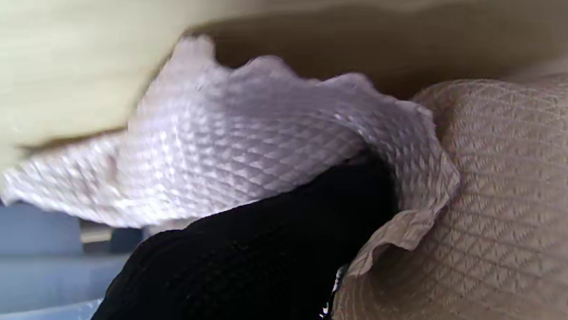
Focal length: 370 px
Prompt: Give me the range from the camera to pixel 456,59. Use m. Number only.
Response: 0.107

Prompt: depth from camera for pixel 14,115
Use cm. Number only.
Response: 10.9

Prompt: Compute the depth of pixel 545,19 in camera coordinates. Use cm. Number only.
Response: 9.0

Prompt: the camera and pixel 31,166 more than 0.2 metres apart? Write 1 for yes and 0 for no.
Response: 0

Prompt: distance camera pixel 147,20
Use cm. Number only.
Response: 7.8

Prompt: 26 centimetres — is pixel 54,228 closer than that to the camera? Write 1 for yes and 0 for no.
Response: 1

